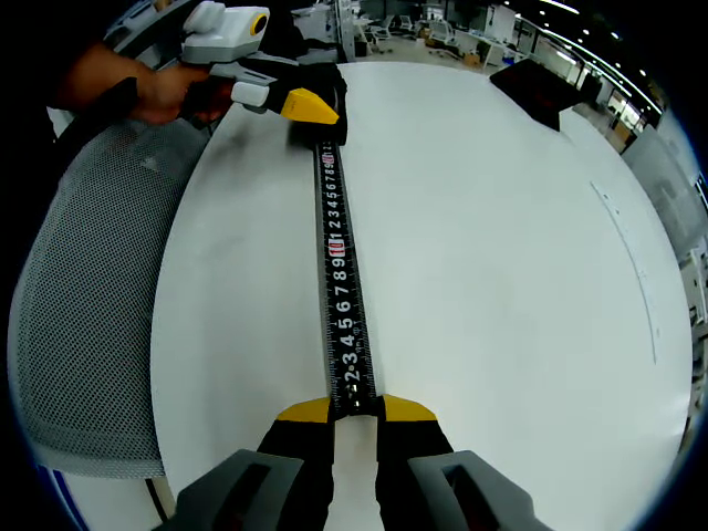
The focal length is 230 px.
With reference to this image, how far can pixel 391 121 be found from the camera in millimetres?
225

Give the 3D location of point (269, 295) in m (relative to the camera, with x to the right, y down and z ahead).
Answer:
(-0.059, 0.009, 0.152)

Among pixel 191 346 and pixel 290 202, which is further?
pixel 290 202

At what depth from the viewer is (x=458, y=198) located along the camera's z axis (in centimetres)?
17.5

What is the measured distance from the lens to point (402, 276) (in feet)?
0.498

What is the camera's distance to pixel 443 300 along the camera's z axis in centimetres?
14.4

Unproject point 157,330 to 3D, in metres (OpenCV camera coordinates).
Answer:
(-0.171, 0.041, 0.146)

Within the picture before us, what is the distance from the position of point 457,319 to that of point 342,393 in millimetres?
85

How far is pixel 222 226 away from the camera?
0.588 feet

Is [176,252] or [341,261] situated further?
[176,252]

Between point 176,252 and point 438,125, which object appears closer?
point 176,252

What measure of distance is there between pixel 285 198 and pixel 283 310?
0.320ft

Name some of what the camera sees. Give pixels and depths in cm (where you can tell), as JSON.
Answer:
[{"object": "case", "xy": [340, 124]}, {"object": "blade", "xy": [341, 277], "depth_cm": 13.1}, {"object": "grey mesh chair", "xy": [94, 299]}]

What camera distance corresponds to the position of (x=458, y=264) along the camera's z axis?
0.152 m

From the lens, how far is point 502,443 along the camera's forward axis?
0.104 m

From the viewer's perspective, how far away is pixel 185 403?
12.3 centimetres

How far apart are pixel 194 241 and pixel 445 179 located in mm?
234
